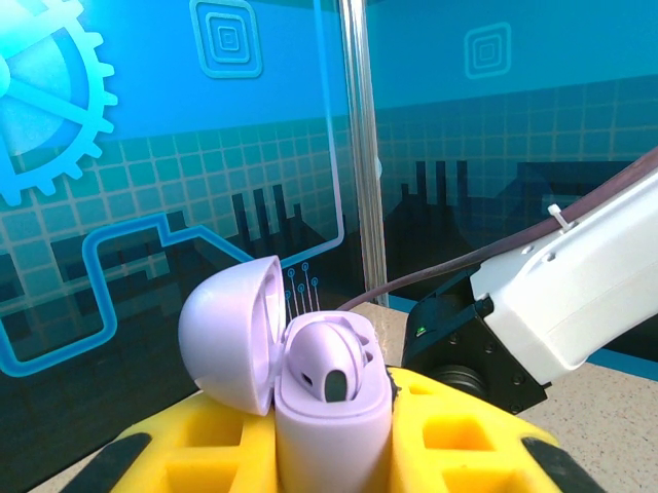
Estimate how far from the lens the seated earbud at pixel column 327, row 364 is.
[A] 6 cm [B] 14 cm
A

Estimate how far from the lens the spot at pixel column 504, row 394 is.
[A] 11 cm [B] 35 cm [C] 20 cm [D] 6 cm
C

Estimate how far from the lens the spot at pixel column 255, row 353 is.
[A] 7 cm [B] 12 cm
A

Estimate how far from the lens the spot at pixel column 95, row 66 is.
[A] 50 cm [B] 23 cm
A

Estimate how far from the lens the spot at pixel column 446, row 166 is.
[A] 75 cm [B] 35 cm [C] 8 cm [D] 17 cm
A

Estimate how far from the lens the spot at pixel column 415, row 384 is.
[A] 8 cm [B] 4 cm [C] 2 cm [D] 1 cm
A

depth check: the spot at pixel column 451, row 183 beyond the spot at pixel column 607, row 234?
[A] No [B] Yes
B

